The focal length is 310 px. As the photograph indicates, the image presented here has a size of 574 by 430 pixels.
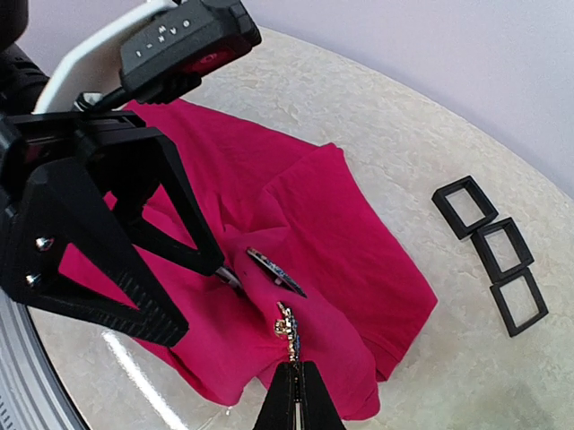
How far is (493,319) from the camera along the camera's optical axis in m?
0.289

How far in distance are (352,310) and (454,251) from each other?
15.2 cm

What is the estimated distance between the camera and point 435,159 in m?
0.410

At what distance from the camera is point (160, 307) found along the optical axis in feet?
0.337

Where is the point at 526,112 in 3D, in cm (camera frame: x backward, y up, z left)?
(-37.0, 16.7, -38.4)

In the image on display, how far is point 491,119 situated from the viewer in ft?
1.417

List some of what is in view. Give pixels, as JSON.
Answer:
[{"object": "gold glittery brooch", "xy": [287, 330]}]

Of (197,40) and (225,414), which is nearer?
(197,40)

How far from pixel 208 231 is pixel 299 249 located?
0.188 meters

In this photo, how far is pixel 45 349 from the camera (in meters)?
0.280

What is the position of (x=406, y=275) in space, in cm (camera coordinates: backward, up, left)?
(-30.8, -6.4, -12.6)

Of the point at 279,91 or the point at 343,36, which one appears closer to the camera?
the point at 279,91

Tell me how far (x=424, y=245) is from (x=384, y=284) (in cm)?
7.9

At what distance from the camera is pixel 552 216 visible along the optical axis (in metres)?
0.353

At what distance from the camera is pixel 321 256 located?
1.094ft

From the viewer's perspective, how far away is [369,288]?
31.3cm

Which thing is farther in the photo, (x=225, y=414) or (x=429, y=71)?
(x=429, y=71)

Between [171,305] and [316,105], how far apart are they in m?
0.434
